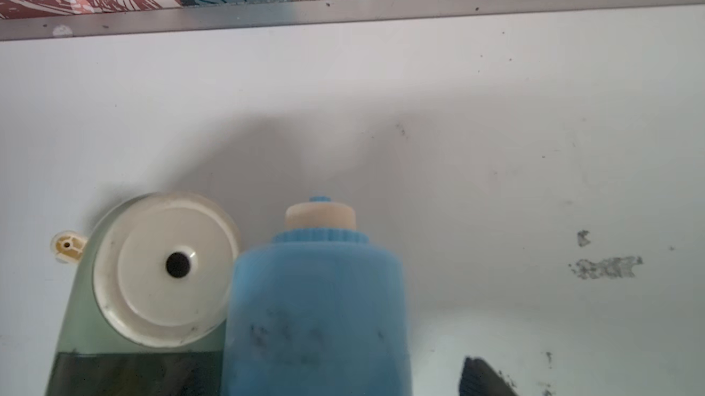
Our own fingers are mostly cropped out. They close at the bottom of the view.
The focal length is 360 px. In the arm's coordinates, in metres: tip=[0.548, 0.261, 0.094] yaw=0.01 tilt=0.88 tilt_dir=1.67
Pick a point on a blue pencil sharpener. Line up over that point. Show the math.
Blue pencil sharpener: pixel (317, 356)
Spot straight below the gripper: (334, 378)
Error right in the image ≈ -0.004 m
Error up in the image ≈ 0.005 m
Image right, in the arm's axes = (cos(yaw), sin(yaw)) = (cos(0.01), sin(0.01)) = (1.000, 0.010)
Image up, in the arm's axes = (-sin(yaw), cos(yaw)) = (-0.010, 1.000)
Move = error right · image right + error up · image up = -0.004 · (1.000, 0.010) + 0.005 · (-0.010, 1.000) = (-0.004, 0.005) m
Target = tip + move = (0.548, 0.261) + (-0.004, 0.005) = (0.544, 0.266) m
Distance to move = √((-0.004)² + 0.005²) = 0.006 m
Lined up to begin with (within 0.02 m)? 0.006 < 0.02, so yes
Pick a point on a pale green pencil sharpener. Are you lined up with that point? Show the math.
Pale green pencil sharpener: pixel (80, 328)
Spot straight below the gripper: (334, 378)
Error right in the image ≈ -0.080 m
Error up in the image ≈ 0.011 m
Image right, in the arm's axes = (cos(yaw), sin(yaw)) = (cos(0.01), sin(0.01)) = (1.000, 0.010)
Image up, in the arm's axes = (-sin(yaw), cos(yaw)) = (-0.010, 1.000)
Move = error right · image right + error up · image up = -0.080 · (1.000, 0.010) + 0.011 · (-0.010, 1.000) = (-0.080, 0.010) m
Target = tip + move = (0.548, 0.261) + (-0.080, 0.010) = (0.468, 0.271) m
Distance to move = √((-0.080)² + 0.010²) = 0.081 m
Lined up (within 0.02 m)? 0.081 ≥ 0.02, so no
